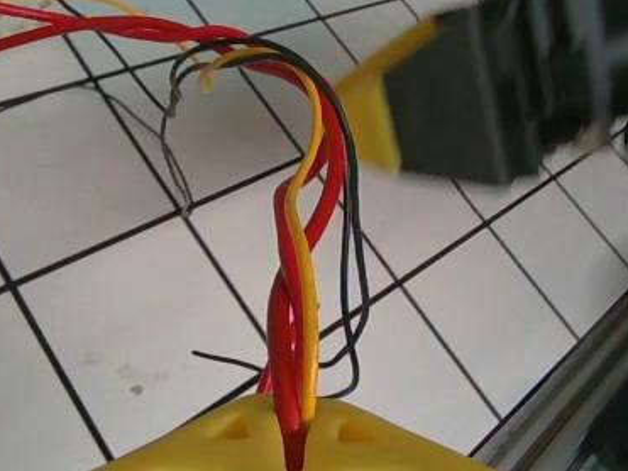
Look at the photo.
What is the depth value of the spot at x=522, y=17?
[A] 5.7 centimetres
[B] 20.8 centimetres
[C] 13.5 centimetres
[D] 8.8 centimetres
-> B
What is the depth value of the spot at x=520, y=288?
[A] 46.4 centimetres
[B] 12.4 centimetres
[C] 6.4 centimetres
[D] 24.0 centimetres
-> A
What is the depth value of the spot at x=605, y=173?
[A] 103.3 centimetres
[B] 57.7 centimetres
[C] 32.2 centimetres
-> B
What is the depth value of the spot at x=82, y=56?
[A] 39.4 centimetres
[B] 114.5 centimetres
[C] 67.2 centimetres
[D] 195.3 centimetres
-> A
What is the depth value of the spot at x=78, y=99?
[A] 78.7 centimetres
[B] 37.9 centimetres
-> B
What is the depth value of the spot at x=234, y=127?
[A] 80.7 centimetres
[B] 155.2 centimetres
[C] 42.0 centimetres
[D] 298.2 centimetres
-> C
